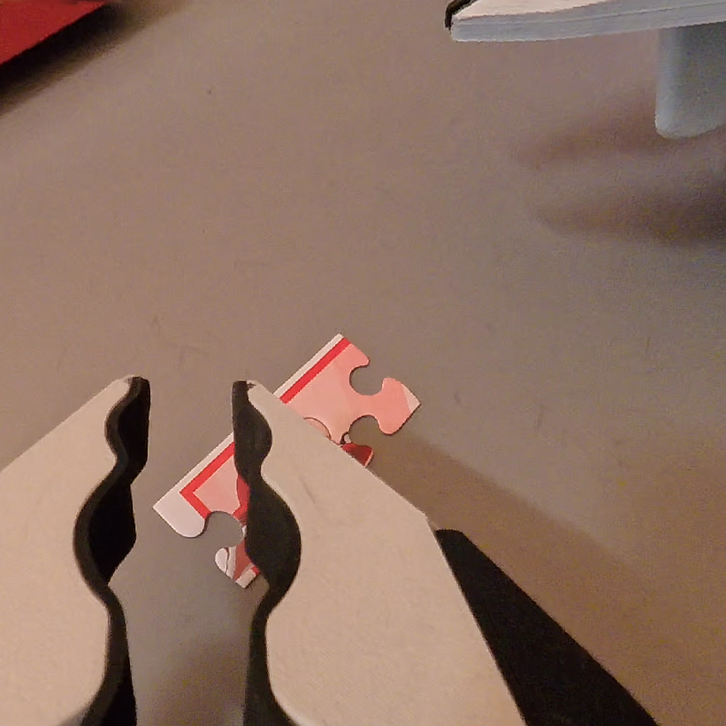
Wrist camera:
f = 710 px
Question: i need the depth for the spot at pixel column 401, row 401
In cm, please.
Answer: 22.0 cm

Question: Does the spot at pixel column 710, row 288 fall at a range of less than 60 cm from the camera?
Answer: yes

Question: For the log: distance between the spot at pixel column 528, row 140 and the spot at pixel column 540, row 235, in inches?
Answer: 1.7 in

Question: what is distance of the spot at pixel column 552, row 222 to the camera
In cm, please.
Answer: 27.3 cm

